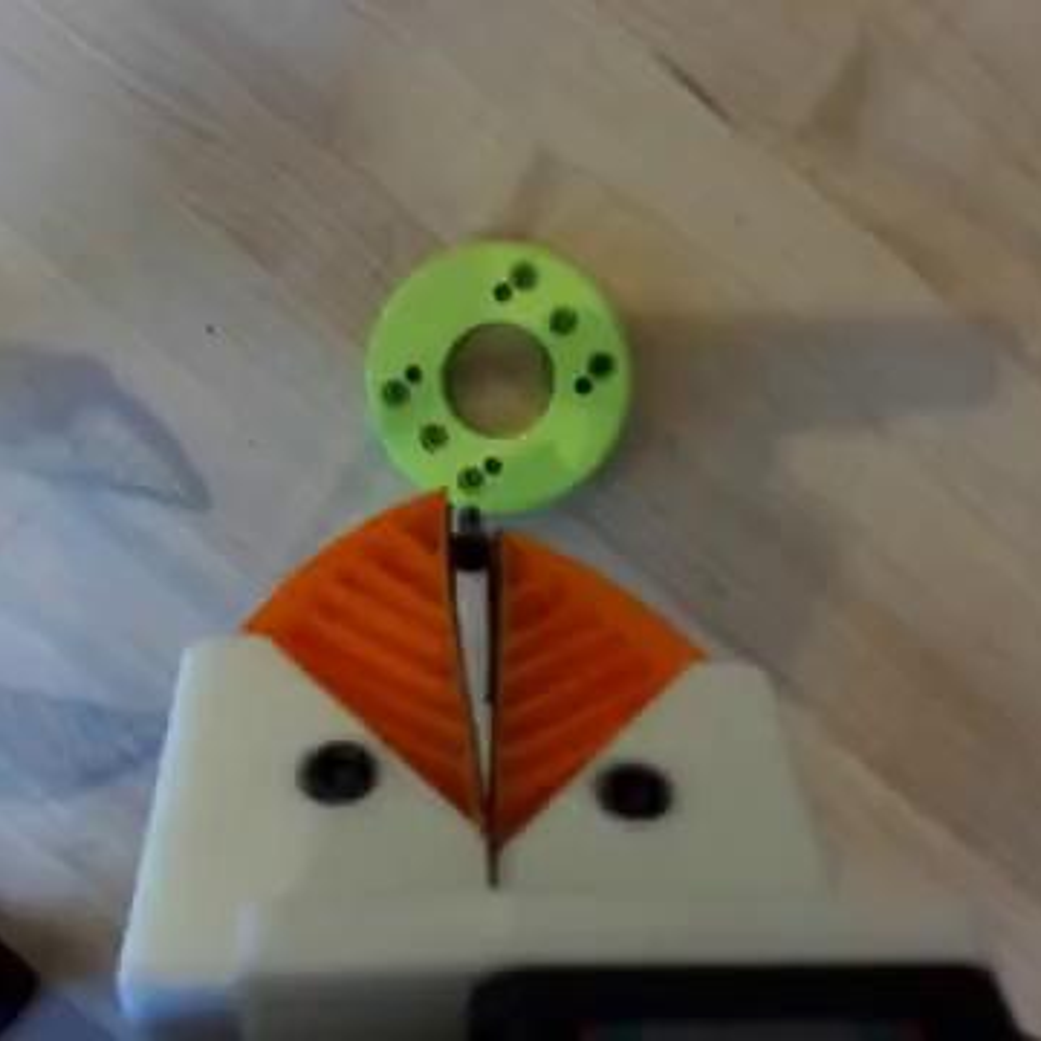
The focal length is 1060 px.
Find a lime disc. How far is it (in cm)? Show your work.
Location: (501, 377)
Opposite edges: (497, 244), (497, 510)
Size in the image = 510 − 244 = 266 px
Real size ≈ 8.8 cm
Depth = focal length × real size / size in the image = 1060 × 8.8 / 266 = 35.1 cm
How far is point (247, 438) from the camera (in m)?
0.379
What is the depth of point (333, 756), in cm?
14.8
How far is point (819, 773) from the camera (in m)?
0.387
